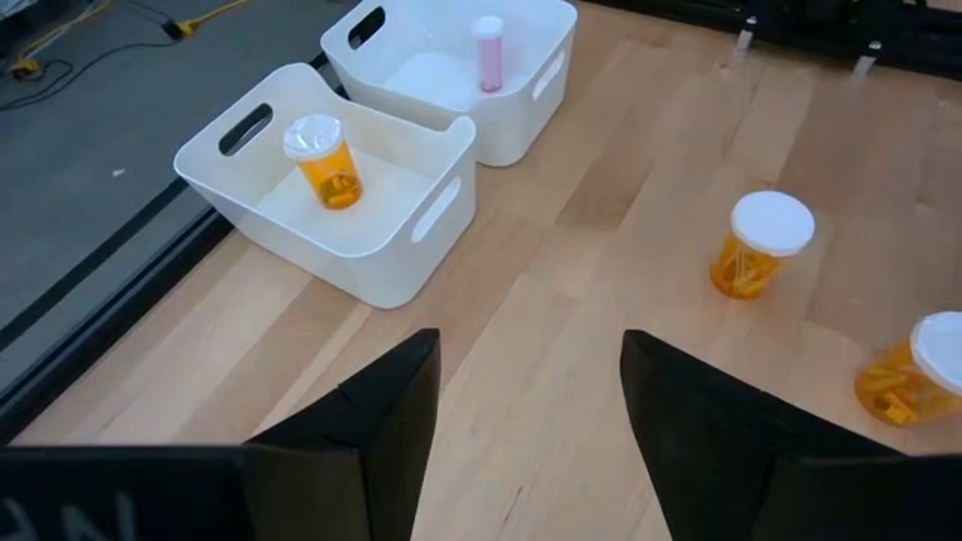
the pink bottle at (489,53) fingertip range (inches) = 16.0
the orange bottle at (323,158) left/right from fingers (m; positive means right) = -0.131
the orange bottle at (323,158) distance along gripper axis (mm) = 272
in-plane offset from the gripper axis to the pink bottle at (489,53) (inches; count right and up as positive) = [-0.3, 3.7]
